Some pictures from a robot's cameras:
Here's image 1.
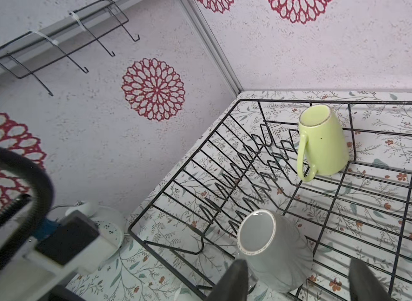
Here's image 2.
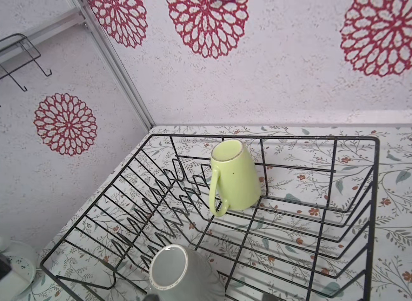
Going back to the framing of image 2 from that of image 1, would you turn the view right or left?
right
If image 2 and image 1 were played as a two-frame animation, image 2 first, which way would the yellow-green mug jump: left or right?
right
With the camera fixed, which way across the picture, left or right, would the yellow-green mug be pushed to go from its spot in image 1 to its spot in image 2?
left
